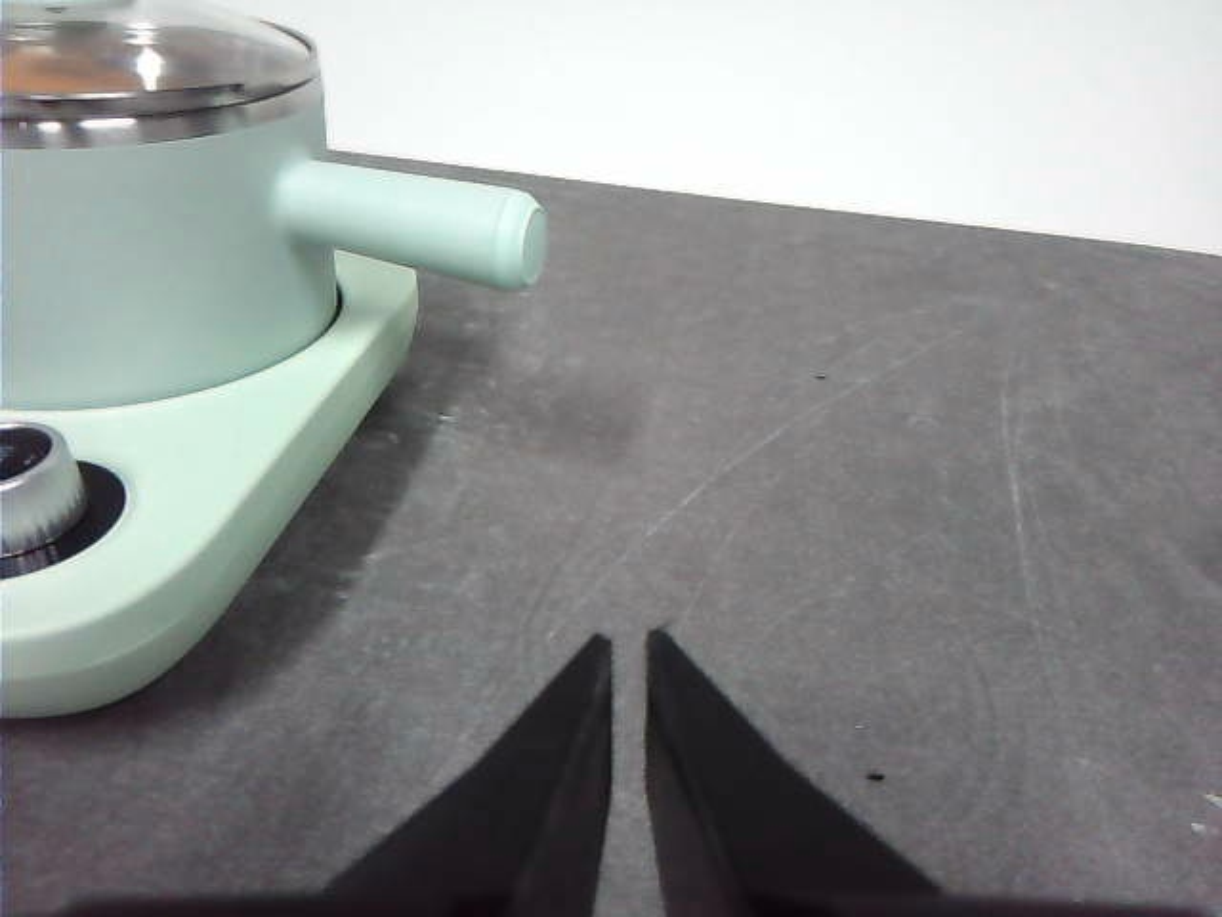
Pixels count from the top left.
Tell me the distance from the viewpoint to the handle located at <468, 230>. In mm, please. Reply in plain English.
The handle located at <468, 230> is at a depth of 267 millimeters.
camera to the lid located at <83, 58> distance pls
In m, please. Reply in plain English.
Seen from the camera, the lid located at <83, 58> lies at a depth of 0.266 meters.
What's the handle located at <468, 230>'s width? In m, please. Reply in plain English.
To fit around the handle located at <468, 230>, the fingers should spread 0.028 meters.
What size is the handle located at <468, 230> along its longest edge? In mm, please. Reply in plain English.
A ruler laid along the handle located at <468, 230> would read about 86 millimeters.
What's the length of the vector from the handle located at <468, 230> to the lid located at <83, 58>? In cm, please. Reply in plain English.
The distance of the handle located at <468, 230> from the lid located at <83, 58> is about 13.0 centimeters.
